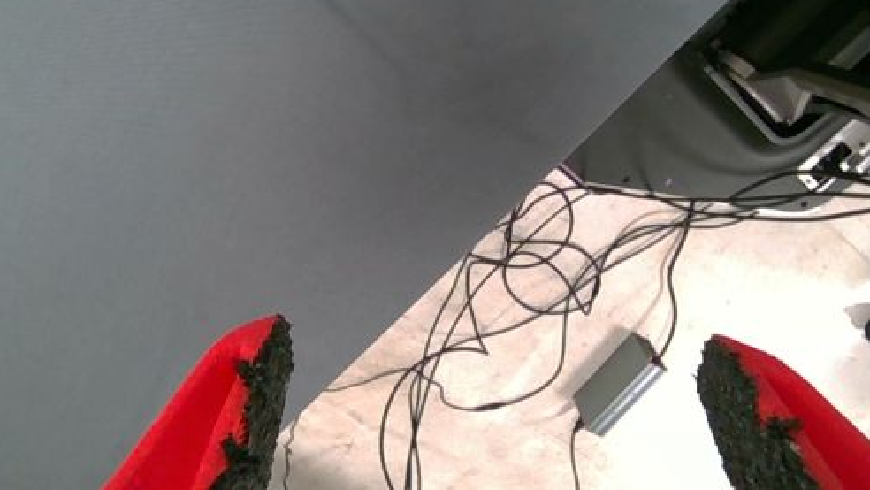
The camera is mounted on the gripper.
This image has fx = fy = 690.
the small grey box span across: 10 centimeters
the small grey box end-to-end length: 23 centimeters
